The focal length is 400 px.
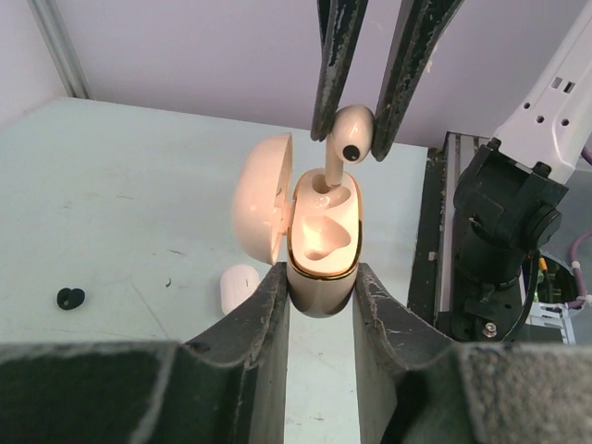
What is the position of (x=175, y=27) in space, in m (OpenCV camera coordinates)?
(-0.204, -0.332, 0.696)

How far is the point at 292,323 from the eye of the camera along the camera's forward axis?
394 millimetres

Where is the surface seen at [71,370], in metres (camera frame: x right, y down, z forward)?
(-0.019, 0.012, 0.035)

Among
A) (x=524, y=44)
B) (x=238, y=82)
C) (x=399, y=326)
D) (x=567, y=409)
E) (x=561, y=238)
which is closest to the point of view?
(x=567, y=409)

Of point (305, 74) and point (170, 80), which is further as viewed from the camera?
point (170, 80)

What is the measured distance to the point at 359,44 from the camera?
617 mm

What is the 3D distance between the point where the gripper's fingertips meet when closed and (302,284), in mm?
34

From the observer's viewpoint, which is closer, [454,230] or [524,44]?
[454,230]

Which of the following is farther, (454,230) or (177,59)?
(177,59)

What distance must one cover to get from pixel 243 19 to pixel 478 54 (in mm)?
373

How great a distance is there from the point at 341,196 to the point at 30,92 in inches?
32.64

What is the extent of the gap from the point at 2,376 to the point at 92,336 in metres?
0.408

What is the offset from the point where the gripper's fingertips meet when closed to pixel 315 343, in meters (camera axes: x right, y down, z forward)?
(0.008, 0.097, 0.227)

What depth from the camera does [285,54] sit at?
66.3 cm

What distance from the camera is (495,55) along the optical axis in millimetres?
562

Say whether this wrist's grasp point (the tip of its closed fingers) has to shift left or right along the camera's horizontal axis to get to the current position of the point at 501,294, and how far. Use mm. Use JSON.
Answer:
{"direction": "right", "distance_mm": 200}

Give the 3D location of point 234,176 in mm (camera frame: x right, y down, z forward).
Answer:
(-87, -66, 587)

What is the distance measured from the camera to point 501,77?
57.7cm

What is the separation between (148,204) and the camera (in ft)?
1.783

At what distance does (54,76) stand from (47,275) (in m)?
0.516

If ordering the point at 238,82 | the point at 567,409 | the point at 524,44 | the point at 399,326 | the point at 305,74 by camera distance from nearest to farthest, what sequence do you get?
the point at 567,409
the point at 399,326
the point at 524,44
the point at 305,74
the point at 238,82

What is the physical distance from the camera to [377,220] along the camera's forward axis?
19.86 inches

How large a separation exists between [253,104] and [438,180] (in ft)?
1.211

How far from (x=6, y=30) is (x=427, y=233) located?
753mm

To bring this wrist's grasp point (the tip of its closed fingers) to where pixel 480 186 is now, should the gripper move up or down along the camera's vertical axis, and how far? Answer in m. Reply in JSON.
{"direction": "up", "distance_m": 0.050}

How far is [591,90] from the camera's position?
0.277m

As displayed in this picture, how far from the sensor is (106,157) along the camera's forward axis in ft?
2.090
